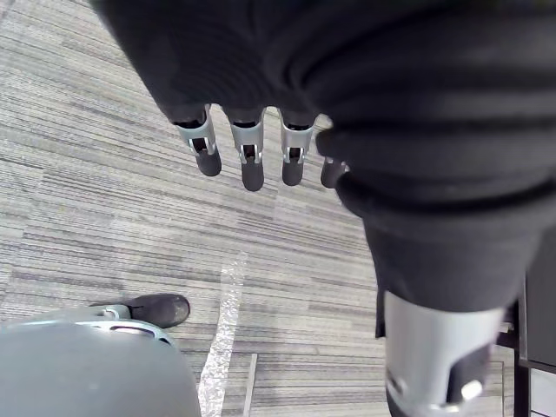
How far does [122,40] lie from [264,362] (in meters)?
0.659

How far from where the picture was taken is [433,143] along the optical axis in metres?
0.048

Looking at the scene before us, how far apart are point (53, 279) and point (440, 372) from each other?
602mm

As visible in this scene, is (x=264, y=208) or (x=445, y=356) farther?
(x=264, y=208)

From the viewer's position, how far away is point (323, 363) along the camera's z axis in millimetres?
660

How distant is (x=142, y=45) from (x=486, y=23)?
2.92 inches

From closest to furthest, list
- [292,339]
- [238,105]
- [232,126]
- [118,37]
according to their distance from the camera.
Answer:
[118,37], [238,105], [232,126], [292,339]

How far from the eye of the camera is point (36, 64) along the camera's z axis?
0.470 m

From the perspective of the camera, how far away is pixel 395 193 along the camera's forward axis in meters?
0.058

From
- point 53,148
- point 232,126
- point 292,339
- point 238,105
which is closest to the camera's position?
point 238,105

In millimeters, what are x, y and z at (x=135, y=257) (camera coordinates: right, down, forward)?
(-300, 76, 515)

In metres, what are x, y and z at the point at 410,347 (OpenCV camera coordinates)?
(0.033, 0.034, 0.071)

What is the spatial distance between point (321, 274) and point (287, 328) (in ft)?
0.510

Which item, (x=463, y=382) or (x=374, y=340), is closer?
(x=463, y=382)

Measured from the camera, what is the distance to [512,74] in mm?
42

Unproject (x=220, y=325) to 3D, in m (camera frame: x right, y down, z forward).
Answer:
(-0.145, 0.229, 0.566)

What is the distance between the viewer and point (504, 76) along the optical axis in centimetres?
4.3

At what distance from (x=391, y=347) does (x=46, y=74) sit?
27.31 inches

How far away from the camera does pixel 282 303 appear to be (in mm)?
638

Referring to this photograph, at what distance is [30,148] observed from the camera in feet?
1.505

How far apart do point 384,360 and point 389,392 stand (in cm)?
76.2

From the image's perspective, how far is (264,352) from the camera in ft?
1.995

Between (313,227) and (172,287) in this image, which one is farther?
(313,227)
